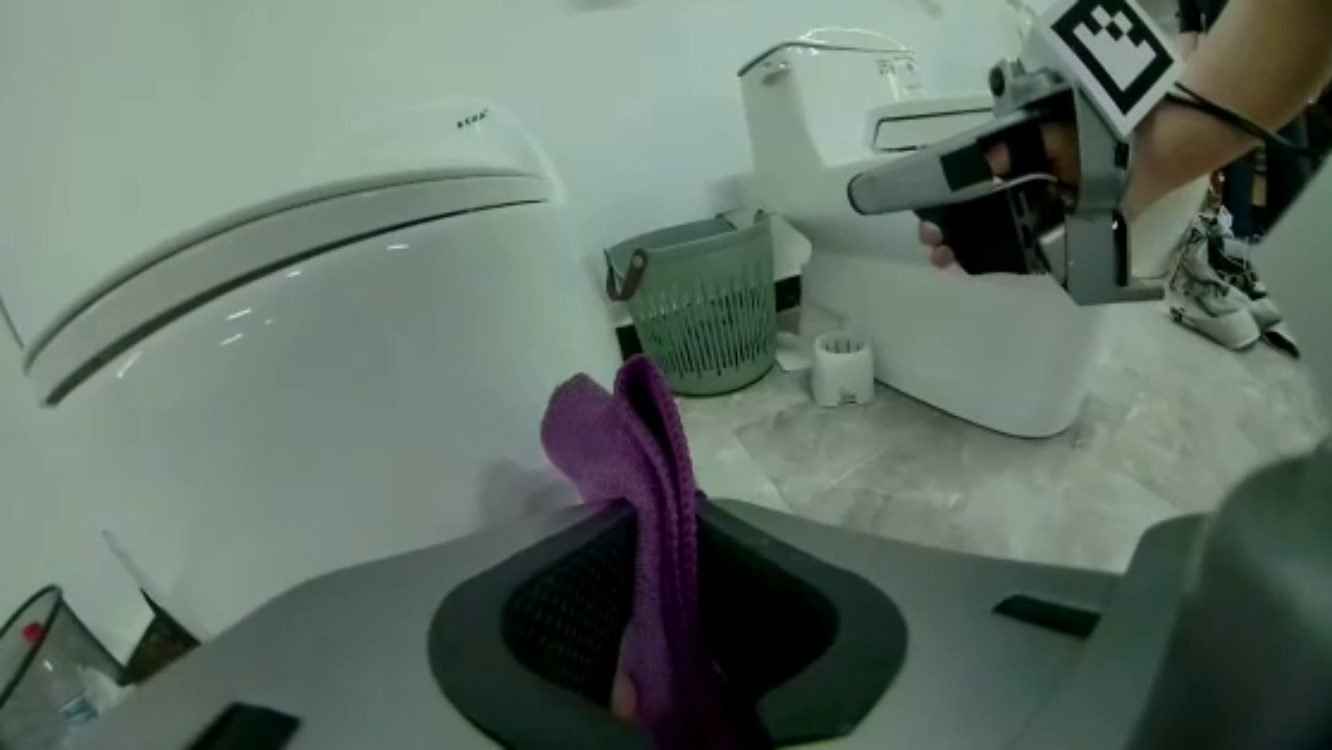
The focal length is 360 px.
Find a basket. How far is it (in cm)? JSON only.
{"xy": [698, 290], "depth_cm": 61.8}
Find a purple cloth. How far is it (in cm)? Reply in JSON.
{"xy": [619, 445], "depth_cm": 10.1}
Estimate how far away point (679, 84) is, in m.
0.792
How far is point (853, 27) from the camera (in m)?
0.845
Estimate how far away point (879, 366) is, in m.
0.601
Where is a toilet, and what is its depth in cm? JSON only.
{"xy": [831, 94], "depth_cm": 54.5}
